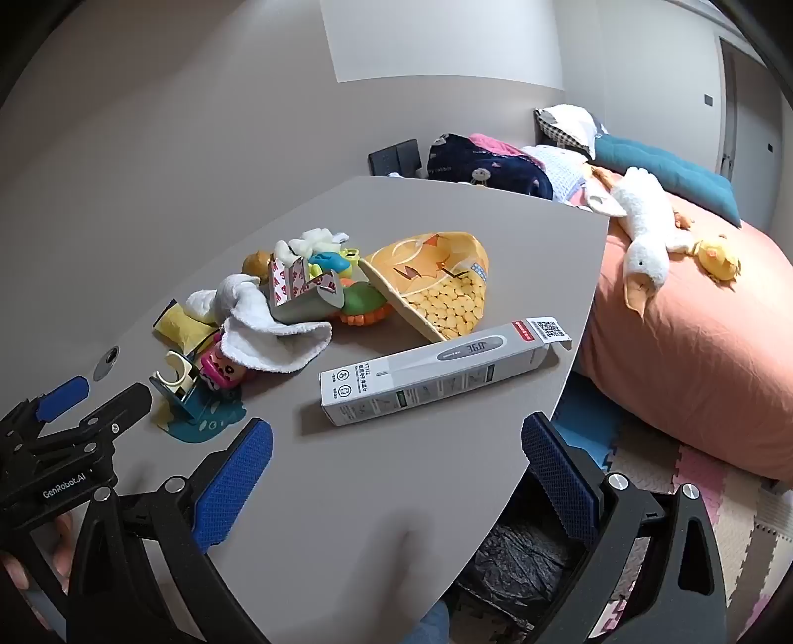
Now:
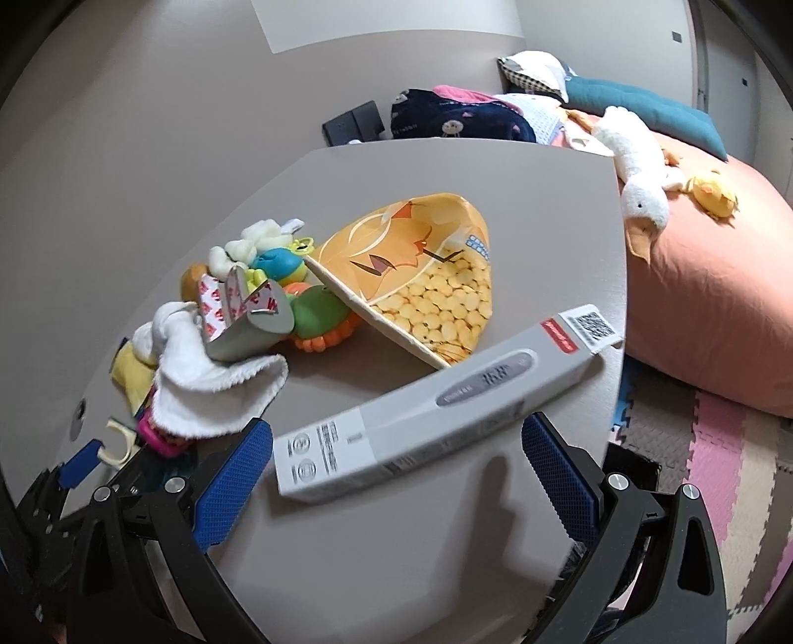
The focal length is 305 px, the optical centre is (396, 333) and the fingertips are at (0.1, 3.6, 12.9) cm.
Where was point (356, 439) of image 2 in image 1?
[382, 374]
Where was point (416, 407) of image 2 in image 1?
[424, 359]
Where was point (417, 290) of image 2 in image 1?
[433, 292]
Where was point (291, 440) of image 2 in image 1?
[335, 372]
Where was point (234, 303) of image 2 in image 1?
[297, 283]
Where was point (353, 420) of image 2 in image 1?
[381, 363]
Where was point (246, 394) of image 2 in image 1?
[295, 350]
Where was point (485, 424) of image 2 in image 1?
[468, 379]
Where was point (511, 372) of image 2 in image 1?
[487, 346]
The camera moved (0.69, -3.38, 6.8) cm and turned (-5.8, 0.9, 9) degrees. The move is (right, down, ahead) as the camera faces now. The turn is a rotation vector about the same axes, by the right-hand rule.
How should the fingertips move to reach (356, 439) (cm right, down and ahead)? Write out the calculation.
Match in image 1: (382, 374)
Lens distortion: small
Corrected for the turn = (382, 374) rotated by (5.8, -0.9, -9) degrees = (381, 345)
Shift in y = 345 - 439 = -94 px
Pixels from centre = 345 - 333 = 12 px
Depth = (focal length * move down - pixels from centre * move ahead) / shift = (305 * (-3.38) - 12 * 6.8) / (-94) = (-1030.9 - 81.6) / (-94) = -1112.5 / (-94) = 11.8 cm
Right of the camera ~ -1.6 cm
Down from the camera ~ 4.3 cm
From the fingertips = (right, down, depth) - fingertips = (-1.6, 4.3, 11.8) - (0.1, 3.6, 12.9) = (-1.7, 0.7, -1.1) cm
Between the fingers? yes
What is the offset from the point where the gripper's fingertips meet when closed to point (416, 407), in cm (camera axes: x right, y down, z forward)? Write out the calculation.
Match in image 1: (424, 359)
Lens distortion: small
Corrected for the turn = (424, 359) rotated by (5.8, -0.9, -9) degrees = (420, 324)
Shift in y = 324 - 407 = -83 px
Pixels from centre = 324 - 333 = -9 px
Depth = (focal length * move down - pixels from centre * move ahead) / shift = (305 * (-3.38) - (-9) * 6.8) / (-83) = (-1030.9 - (-61.2)) / (-83) = -969.7 / (-83) = 11.7 cm
Right of the camera = (x - centre x) * depth / focal length = (416 - 396) * 11.7 / 305 = 0.8 cm
Down from the camera = (y - centre y) * depth / focal length = (407 - 333) * 11.7 / 305 = 2.8 cm
From the fingertips = (right, down, depth) - fingertips = (0.8, 2.8, 11.7) - (0.1, 3.6, 12.9) = (0.7, -0.8, -1.2) cm
Between the fingers? maybe
